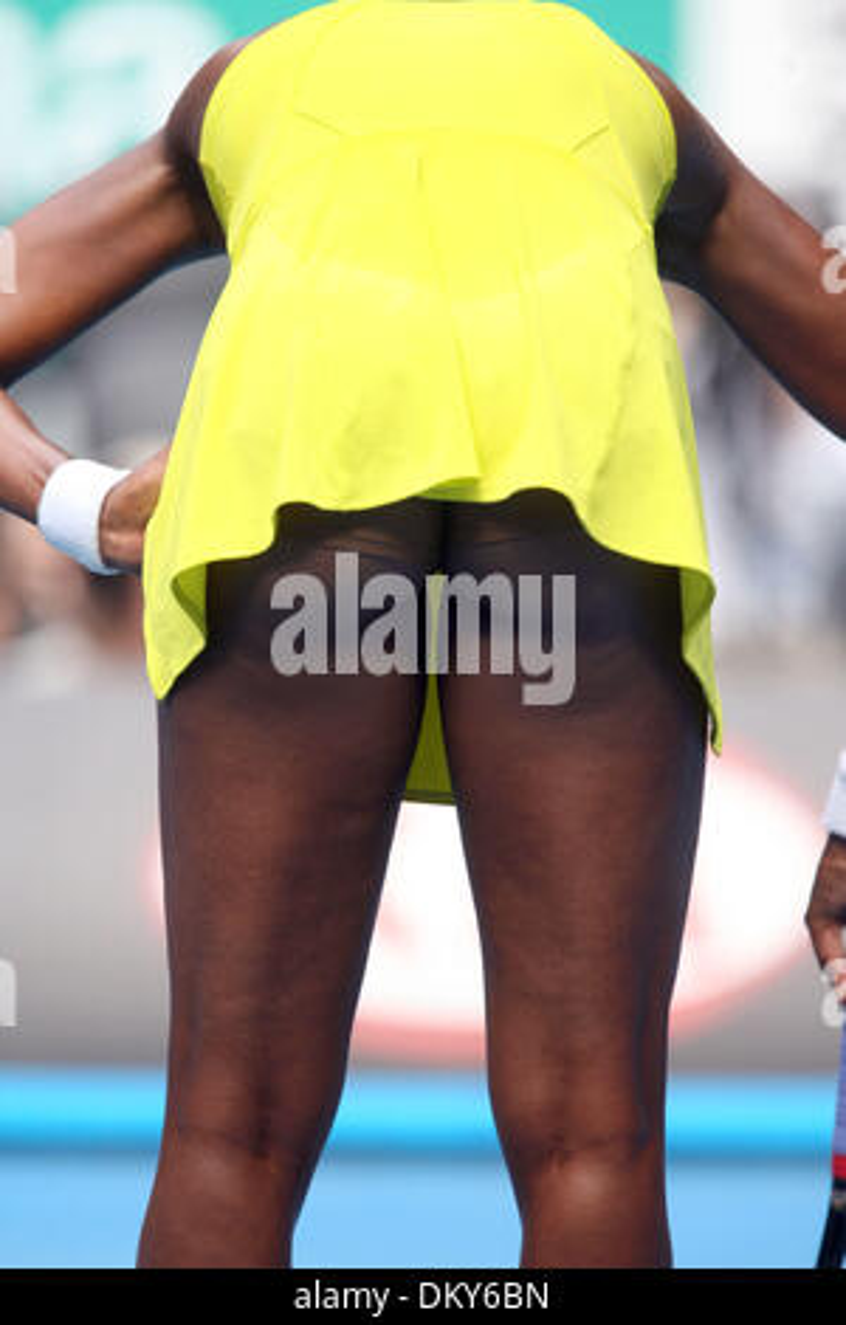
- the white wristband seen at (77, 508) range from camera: 228.6 cm
